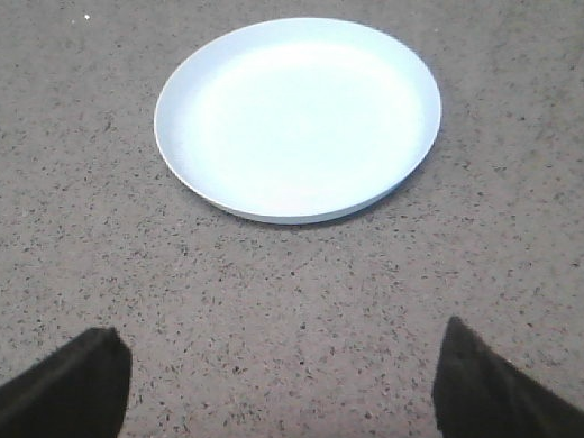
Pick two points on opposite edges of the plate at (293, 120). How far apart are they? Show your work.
Actual size ≈ 18.1 cm
Edges: (154, 121), (439, 121)
Apparent size = 439 - 154 = 285 px
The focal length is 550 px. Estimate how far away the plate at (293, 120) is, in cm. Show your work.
Distance from the camera = focal length * actual size / apparent size = 550 * 18.1 / 285 = 34.9 cm
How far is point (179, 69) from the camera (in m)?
0.386
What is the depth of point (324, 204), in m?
0.331
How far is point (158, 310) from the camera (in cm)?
30.1
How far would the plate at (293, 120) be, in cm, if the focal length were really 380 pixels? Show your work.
Distance from the camera = focal length * actual size / apparent size = 380 * 18.1 / 285 = 24.1 cm
